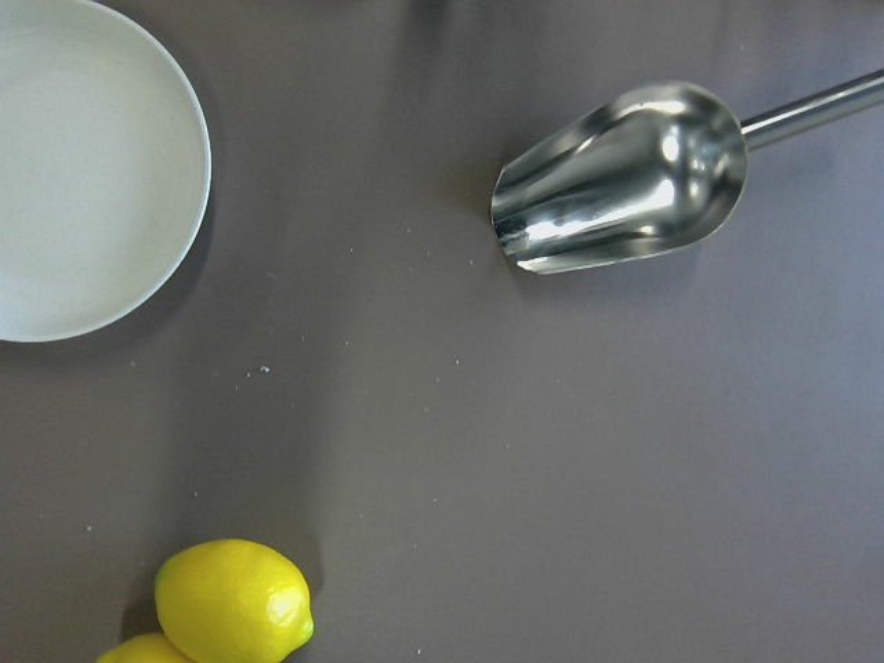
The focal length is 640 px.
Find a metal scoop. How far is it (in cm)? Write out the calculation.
Pixel: (642, 178)
Edges: (651, 84), (725, 218)
Apparent size = √((725 − 651)² + (218 − 84)²) = 153 px
True size ≈ 8.9 cm
Depth = focal length × true size / apparent size = 640 × 8.9 / 153 = 37.2 cm
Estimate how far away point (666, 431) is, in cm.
40.7
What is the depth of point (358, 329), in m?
0.396
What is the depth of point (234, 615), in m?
0.335
